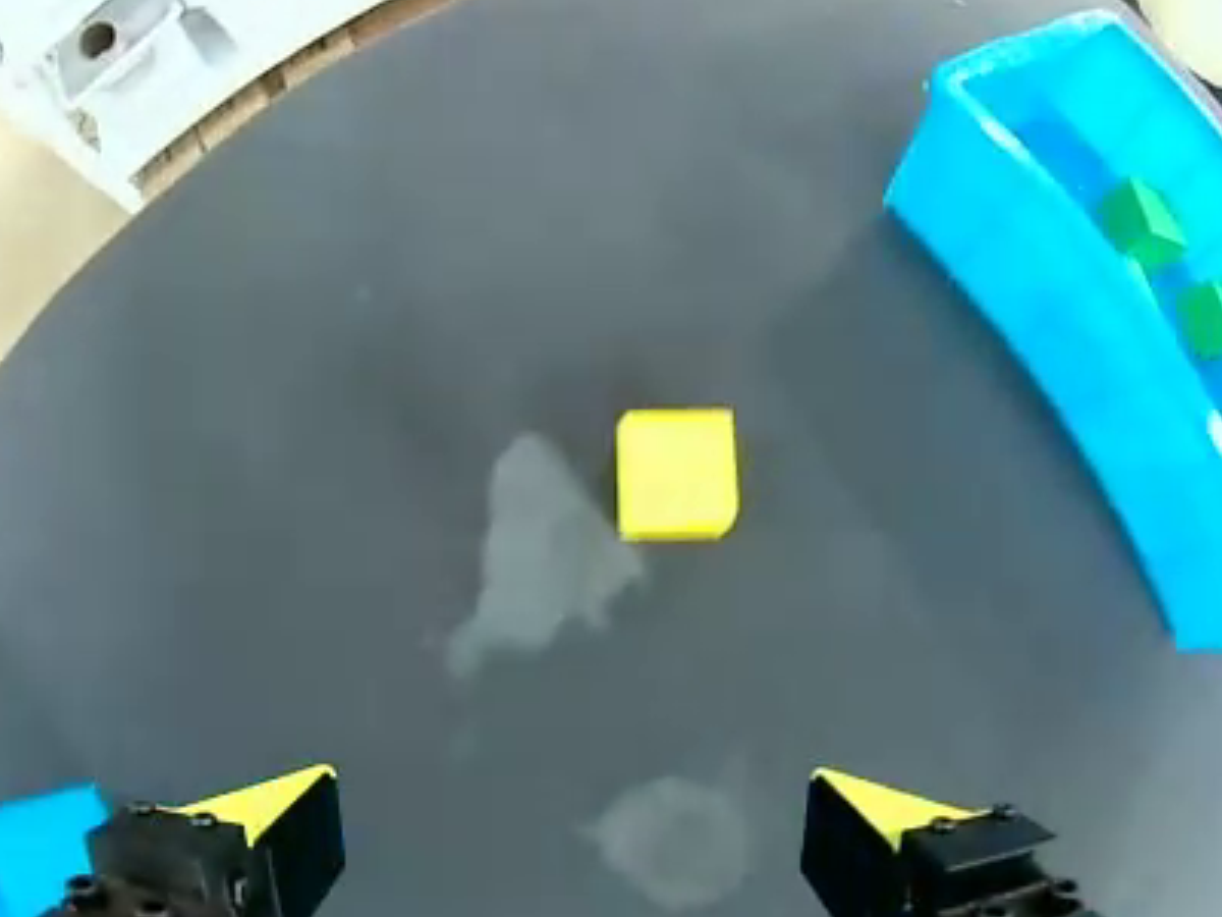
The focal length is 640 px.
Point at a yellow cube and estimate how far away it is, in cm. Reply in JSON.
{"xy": [673, 453], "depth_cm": 17.2}
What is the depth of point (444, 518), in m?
0.205
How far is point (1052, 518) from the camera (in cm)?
18.8
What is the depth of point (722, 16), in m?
0.223
